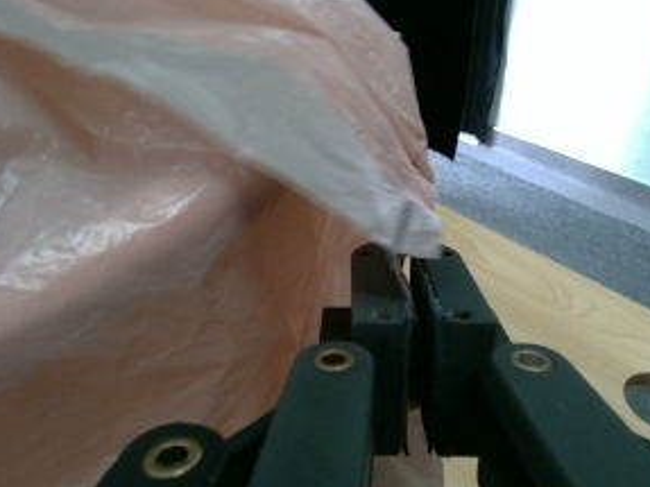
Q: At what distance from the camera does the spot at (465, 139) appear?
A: Around 78.6 in.
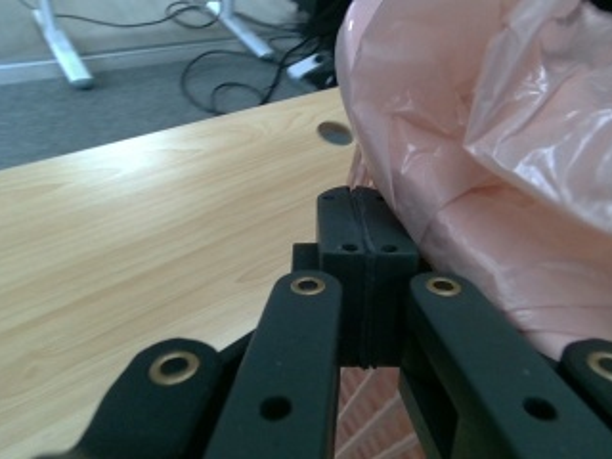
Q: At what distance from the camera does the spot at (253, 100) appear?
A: Around 63.2 in.
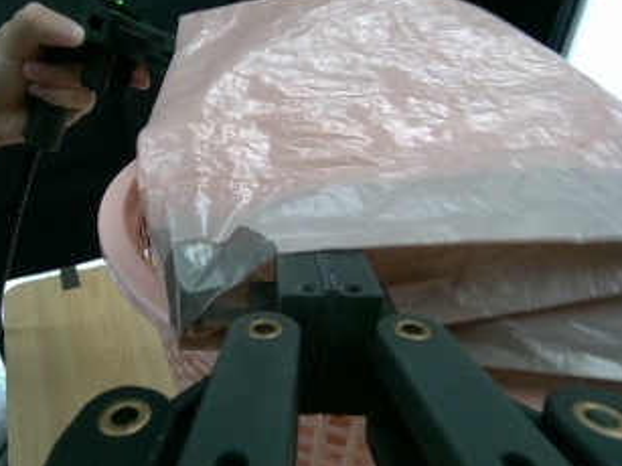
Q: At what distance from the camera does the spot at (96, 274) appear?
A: Around 22.1 in.
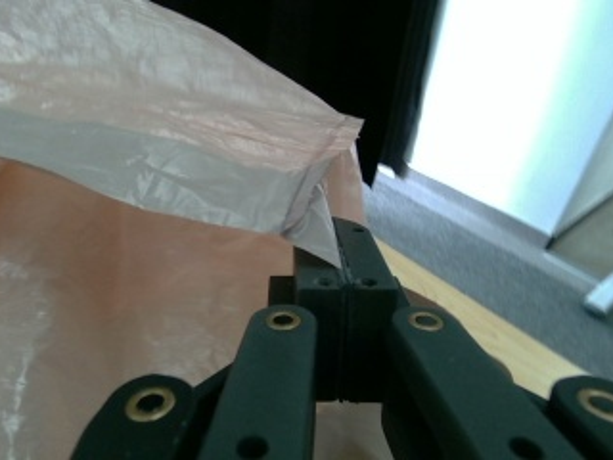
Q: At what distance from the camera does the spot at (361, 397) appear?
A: Around 3.1 in.
